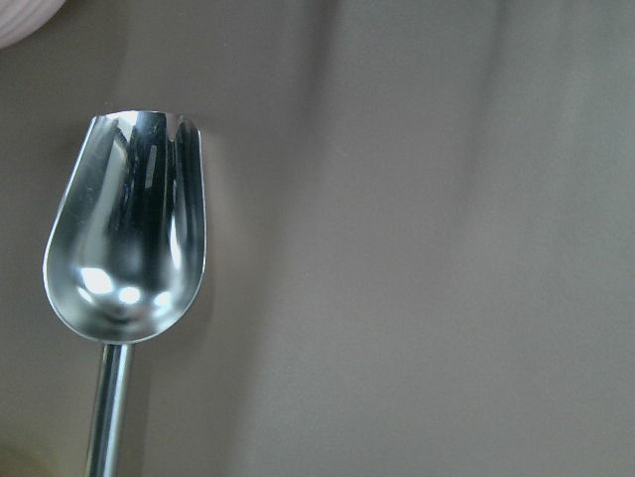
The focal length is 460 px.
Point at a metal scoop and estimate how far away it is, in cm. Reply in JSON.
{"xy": [125, 239], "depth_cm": 27.7}
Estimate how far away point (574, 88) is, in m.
0.289
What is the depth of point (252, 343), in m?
0.310
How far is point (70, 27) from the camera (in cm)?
29.7
